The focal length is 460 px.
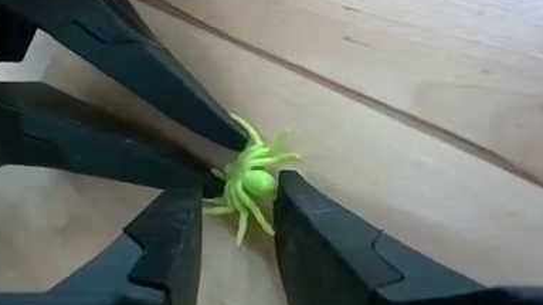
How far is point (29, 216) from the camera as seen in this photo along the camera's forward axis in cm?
14.9

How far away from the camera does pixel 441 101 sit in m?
0.104

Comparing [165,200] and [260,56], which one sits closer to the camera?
[165,200]

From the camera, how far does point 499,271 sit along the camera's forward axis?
9.5cm

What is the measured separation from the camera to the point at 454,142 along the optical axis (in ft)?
0.334

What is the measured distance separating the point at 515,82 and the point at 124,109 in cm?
10.4

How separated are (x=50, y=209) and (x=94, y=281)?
0.100m

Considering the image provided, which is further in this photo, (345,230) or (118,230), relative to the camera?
(118,230)

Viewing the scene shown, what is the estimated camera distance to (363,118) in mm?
110

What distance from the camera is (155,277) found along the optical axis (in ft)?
0.199

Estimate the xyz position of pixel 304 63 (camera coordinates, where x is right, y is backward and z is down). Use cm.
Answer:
(0.8, -11.9, -2.3)

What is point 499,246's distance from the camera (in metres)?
0.096

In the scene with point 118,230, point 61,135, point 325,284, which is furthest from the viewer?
point 118,230

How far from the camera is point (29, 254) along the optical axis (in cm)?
14.6

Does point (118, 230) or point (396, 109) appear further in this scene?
point (118, 230)

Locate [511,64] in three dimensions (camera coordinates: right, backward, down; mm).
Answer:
(48, -100, -18)

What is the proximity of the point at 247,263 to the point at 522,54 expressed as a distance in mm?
75

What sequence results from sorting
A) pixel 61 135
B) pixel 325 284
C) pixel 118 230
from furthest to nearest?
1. pixel 118 230
2. pixel 61 135
3. pixel 325 284

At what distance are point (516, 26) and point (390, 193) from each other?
0.141 feet

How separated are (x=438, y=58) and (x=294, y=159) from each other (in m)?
0.039

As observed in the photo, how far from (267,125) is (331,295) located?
0.053 metres

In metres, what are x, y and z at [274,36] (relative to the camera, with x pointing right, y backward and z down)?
(0.000, -0.124, -0.031)

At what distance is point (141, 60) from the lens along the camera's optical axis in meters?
0.103
